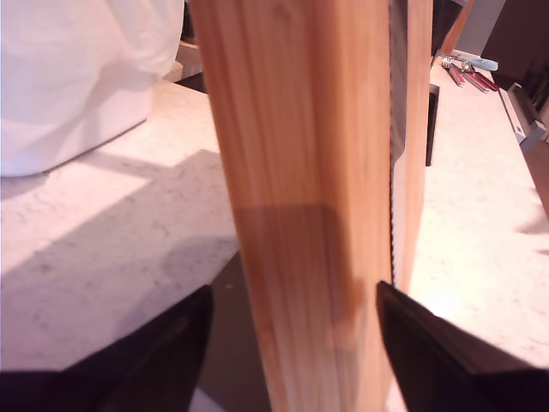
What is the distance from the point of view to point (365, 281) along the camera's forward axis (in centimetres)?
13.3

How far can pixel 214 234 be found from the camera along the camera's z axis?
296 mm

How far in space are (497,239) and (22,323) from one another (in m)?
0.383

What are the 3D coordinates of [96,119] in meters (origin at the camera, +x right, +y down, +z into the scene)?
(-0.162, -0.082, 0.337)

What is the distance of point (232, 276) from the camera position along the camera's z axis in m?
0.263

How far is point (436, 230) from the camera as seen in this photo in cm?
36.2

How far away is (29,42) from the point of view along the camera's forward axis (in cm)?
24.9

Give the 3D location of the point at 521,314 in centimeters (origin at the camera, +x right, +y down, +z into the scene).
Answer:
(17.8, 7.5, 29.2)

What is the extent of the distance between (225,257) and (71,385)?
216 mm

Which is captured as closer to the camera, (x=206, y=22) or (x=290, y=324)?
(x=206, y=22)

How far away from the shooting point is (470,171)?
492 mm

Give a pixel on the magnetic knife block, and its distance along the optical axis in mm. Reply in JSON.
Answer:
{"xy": [300, 172], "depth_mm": 102}

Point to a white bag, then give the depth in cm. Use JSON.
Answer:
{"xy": [78, 77], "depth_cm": 29.3}

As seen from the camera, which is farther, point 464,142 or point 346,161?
point 464,142

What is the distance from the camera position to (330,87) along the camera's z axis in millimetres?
91

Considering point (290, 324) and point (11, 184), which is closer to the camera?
point (290, 324)

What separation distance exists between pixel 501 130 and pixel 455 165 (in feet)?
0.741

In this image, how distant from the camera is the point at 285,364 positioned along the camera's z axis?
0.435 ft

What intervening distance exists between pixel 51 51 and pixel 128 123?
126 millimetres
